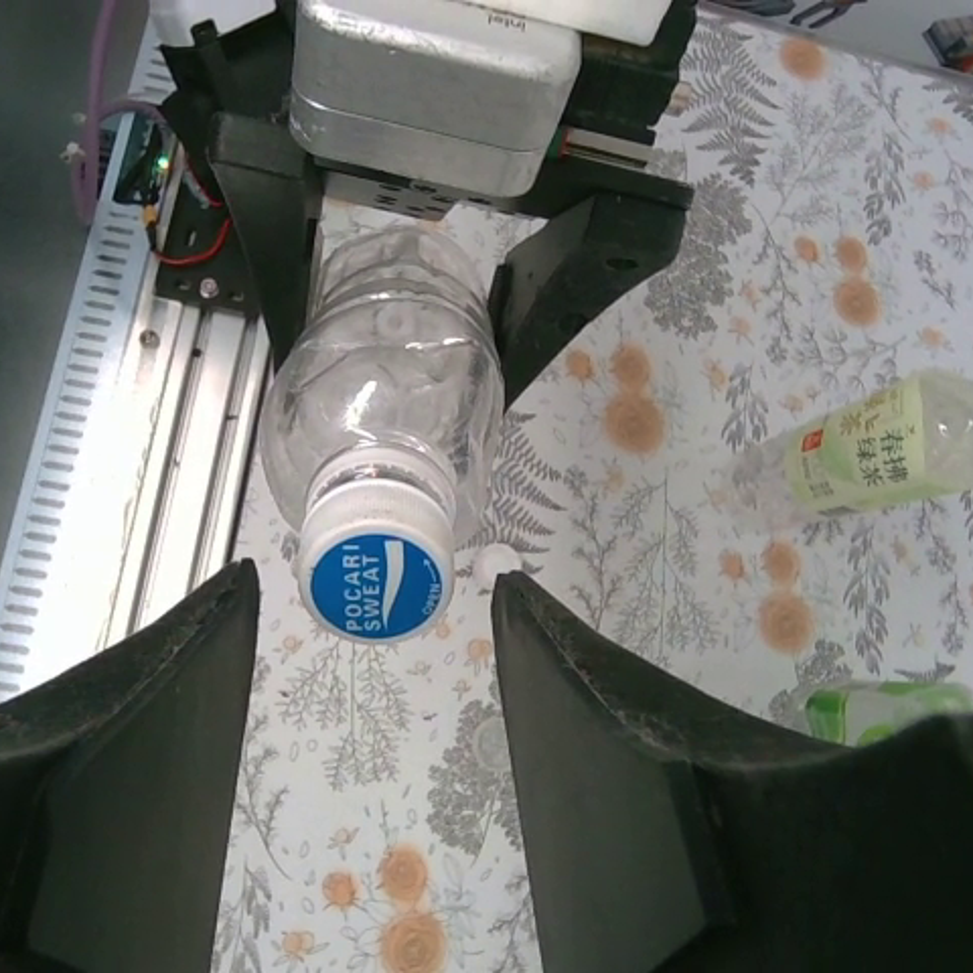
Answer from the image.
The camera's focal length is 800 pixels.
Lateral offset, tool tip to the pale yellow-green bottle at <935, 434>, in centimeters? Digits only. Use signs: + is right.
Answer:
+27.6
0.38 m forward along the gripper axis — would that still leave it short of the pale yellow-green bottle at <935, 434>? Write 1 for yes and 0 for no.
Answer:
0
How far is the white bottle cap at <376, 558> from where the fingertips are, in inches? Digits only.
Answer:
0.3
